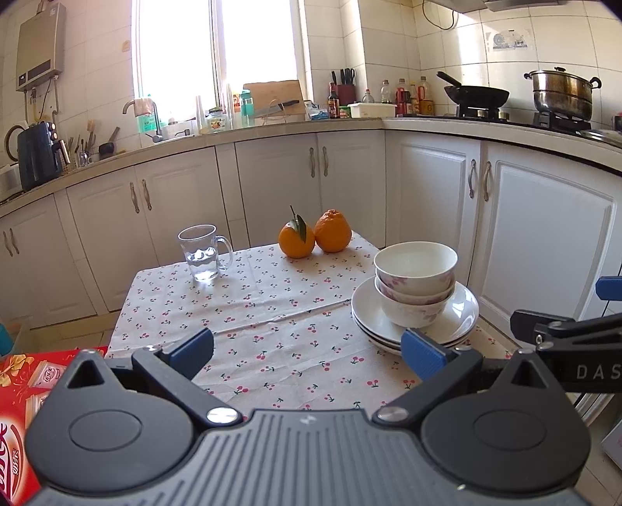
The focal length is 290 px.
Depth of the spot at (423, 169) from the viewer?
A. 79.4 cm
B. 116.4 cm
B

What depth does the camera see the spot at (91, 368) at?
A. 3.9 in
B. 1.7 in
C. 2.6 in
C

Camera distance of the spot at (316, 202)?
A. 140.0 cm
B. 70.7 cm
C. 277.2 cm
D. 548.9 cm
A

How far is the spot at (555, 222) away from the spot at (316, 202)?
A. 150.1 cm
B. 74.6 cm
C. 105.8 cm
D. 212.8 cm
C

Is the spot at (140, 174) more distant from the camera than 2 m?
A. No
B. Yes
A

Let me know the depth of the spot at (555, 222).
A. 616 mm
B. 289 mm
A

